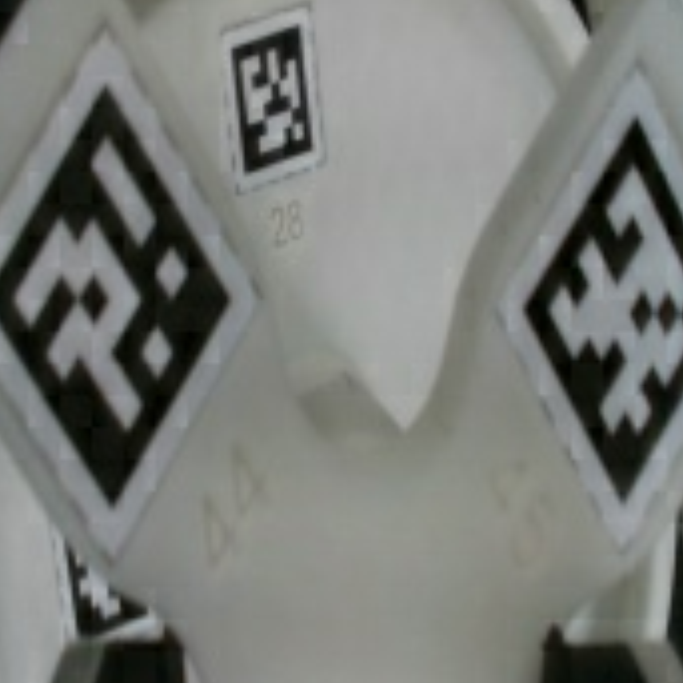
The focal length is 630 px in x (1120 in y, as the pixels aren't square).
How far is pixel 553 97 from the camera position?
18.7 cm

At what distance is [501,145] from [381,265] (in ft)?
0.132

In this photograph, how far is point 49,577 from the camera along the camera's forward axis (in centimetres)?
18.0

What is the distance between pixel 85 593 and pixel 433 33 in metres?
0.136

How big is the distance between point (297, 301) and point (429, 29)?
5.8 centimetres

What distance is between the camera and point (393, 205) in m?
0.185

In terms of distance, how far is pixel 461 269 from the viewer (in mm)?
188

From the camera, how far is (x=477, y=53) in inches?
7.30

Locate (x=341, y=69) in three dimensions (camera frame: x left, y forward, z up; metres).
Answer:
(0.000, 0.182, 0.044)

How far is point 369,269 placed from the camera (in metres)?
0.186

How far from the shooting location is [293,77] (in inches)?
7.11

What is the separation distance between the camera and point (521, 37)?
185mm

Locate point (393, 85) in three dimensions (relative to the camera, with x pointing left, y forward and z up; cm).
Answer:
(-1.5, 18.4, 4.2)

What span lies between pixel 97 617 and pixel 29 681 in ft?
0.070

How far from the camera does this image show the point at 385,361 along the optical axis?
18.7 cm

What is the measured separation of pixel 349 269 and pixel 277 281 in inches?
0.83

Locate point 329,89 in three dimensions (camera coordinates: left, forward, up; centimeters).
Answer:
(0.3, 18.2, 4.1)

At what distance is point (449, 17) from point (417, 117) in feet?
0.060
